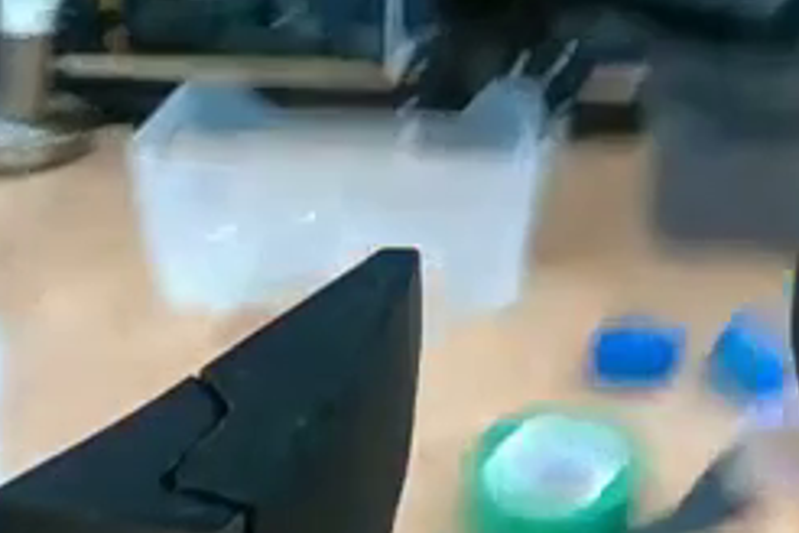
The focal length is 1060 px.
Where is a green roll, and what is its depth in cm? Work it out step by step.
Pixel: (557, 459)
Opposite edges: (469, 492), (634, 492)
Size in pixels = 634 − 469 = 165 px
Actual size ≈ 5.6 cm
Distance from the camera = focal length × actual size ÷ size in pixels = 1060 × 5.6 ÷ 165 = 36.0 cm
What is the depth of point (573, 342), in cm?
48.8
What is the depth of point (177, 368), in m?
0.455
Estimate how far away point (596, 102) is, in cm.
77.2
